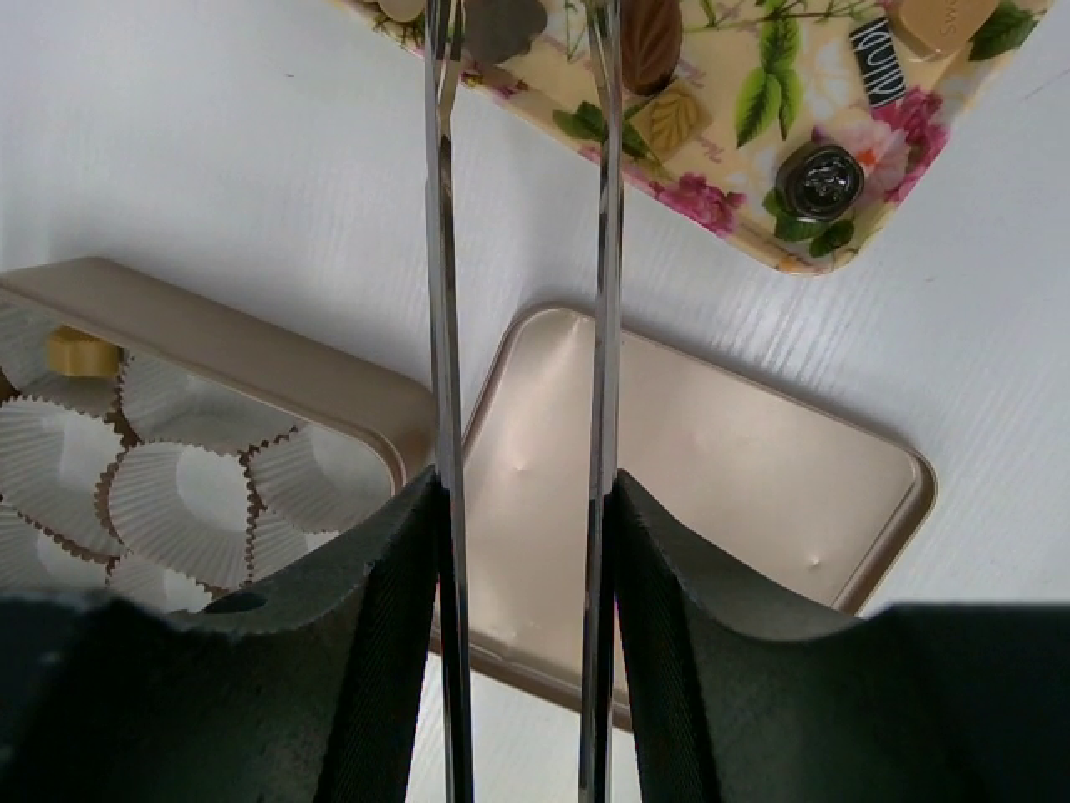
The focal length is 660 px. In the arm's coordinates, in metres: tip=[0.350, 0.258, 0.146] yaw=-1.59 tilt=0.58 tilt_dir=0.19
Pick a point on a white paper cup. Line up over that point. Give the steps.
White paper cup: pixel (57, 450)
Spot straight below the gripper: (572, 353)
Gap right in the image ≈ -0.243 m
Gap up in the image ≈ -0.056 m
Image right, in the arm's axes = (cos(yaw), sin(yaw)) = (cos(-1.59), sin(-1.59)) = (-0.019, -1.000)
Image up, in the arm's axes = (-sin(yaw), cos(yaw)) = (1.000, -0.019)
Move = gap right × image right + gap up × image up = -0.243 × (-0.019, -1.000) + (-0.056) × (1.000, -0.019) = (-0.051, 0.244) m
Goal = tip + move = (0.350, 0.258) + (-0.051, 0.244) = (0.299, 0.502) m
Distance to move = √((-0.051)² + 0.244²) = 0.249 m
Lined up before moving (within 0.02 m)? 0.249 ≥ 0.02, so no
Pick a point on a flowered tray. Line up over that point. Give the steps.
Flowered tray: pixel (719, 179)
Spot straight below the gripper: (572, 353)
Gap right in the image ≈ 0.052 m
Gap up in the image ≈ 0.067 m
Image right, in the arm's axes = (cos(yaw), sin(yaw)) = (cos(-1.59), sin(-1.59)) = (-0.019, -1.000)
Image up, in the arm's axes = (-sin(yaw), cos(yaw)) = (1.000, -0.019)
Move = gap right × image right + gap up × image up = 0.052 × (-0.019, -1.000) + 0.067 × (1.000, -0.019) = (0.066, -0.053) m
Goal = tip + move = (0.350, 0.258) + (0.066, -0.053) = (0.416, 0.205) m
Distance to move = √(0.066² + (-0.053)²) = 0.085 m
Lined up before moving (within 0.02 m)? 0.085 ≥ 0.02, so no
